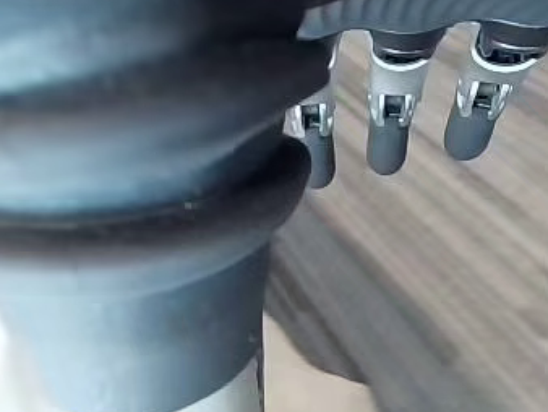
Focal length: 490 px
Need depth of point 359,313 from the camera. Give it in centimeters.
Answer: Depth: 74.8 cm.
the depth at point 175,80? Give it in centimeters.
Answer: The camera is 4.8 cm from point 175,80.
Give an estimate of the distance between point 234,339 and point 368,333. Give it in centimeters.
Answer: About 69.5 cm apart.
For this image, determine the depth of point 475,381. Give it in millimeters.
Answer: I'd say 597 mm.
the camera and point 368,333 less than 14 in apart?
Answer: nope
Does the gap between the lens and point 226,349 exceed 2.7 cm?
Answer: yep
